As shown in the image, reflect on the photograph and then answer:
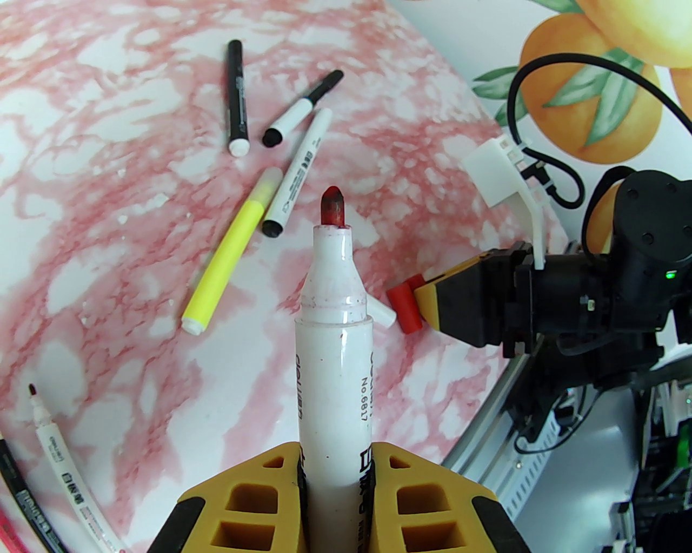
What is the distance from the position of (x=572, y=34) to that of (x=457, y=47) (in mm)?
227

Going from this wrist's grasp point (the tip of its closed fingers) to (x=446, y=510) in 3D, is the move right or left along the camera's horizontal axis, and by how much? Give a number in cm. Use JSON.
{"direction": "right", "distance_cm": 2.7}

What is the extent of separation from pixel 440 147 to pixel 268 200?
9.84 inches

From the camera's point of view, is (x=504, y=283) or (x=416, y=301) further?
(x=416, y=301)

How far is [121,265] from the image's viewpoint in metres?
0.195

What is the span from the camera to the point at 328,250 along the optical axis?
7.0 cm

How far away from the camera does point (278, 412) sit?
21.6 cm

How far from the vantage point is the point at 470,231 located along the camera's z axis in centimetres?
37.3

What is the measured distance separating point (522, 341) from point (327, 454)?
19.2cm

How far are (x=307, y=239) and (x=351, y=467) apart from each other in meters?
0.213

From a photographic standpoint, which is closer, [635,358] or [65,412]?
[65,412]

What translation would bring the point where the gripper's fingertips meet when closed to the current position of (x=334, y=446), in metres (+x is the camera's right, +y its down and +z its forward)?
(0.005, -0.013, -0.025)

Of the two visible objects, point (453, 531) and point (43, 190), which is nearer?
point (453, 531)

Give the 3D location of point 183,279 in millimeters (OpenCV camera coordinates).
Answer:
(-95, 1, 214)

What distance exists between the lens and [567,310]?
203mm

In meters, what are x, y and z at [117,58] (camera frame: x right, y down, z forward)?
(-0.196, -0.197, 0.230)

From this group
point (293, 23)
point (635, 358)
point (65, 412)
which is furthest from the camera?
point (293, 23)

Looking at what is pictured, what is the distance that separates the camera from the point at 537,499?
0.305 m

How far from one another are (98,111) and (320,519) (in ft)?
0.965

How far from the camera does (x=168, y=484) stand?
0.166m

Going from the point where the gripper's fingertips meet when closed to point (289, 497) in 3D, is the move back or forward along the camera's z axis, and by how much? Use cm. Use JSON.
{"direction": "back", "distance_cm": 2.8}

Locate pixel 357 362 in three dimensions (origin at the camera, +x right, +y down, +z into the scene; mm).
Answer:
(4, 16, 68)

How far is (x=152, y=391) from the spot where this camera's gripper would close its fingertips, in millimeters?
136

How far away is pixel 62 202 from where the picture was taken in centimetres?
18.3

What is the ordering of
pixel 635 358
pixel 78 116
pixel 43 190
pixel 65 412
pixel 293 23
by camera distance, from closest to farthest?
pixel 65 412 < pixel 43 190 < pixel 78 116 < pixel 635 358 < pixel 293 23

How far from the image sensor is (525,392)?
328 millimetres

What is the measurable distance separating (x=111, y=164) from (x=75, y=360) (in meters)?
0.135
